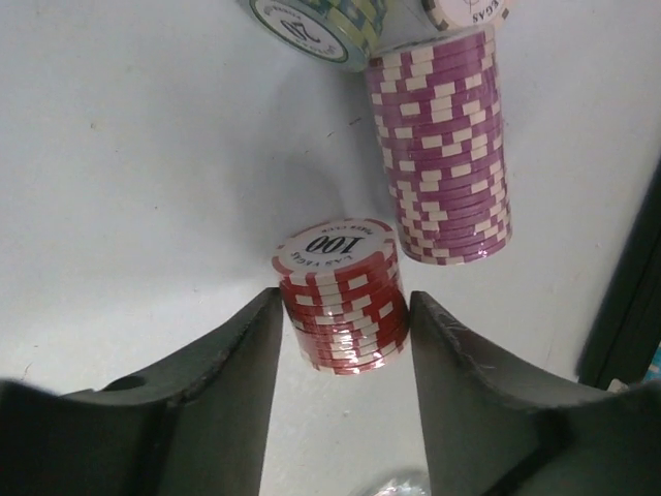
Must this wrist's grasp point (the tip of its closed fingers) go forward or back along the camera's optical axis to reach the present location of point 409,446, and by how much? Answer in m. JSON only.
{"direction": "forward", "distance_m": 0.069}

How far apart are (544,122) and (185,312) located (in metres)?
0.16

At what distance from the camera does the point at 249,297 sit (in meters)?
0.16

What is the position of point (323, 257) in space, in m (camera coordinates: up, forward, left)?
(-0.003, 0.137, 0.002)

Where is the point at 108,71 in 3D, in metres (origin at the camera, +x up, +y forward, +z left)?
(0.048, 0.123, 0.060)

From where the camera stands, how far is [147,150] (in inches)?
5.23

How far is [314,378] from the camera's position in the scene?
18.3cm

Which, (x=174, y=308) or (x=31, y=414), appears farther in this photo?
(x=174, y=308)

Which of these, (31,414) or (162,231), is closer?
(31,414)

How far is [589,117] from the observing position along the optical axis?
19.1 centimetres

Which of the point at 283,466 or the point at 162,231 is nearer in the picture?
the point at 162,231

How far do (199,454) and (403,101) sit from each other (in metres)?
0.10

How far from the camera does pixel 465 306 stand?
20.1 cm

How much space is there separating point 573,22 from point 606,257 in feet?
0.40

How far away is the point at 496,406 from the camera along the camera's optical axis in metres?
0.06

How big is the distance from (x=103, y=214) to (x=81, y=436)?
0.10 metres

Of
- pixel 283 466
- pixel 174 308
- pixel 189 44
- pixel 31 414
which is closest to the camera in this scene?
pixel 31 414

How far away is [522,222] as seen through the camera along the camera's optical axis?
197 mm

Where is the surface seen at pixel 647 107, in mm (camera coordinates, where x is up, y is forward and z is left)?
(66, 202, -150)

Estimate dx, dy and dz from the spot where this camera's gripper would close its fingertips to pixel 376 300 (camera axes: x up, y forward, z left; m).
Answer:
(0.002, -0.016, -0.010)

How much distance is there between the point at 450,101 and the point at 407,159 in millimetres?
21

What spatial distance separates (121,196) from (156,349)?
0.177 ft

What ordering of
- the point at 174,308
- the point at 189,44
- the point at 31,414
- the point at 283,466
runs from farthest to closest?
the point at 283,466
the point at 174,308
the point at 189,44
the point at 31,414

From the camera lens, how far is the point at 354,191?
162mm

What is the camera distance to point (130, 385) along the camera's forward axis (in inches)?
3.01

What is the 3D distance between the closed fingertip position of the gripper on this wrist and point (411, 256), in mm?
28

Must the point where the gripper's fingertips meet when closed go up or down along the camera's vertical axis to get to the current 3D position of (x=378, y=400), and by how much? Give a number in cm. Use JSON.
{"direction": "down", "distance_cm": 5.1}
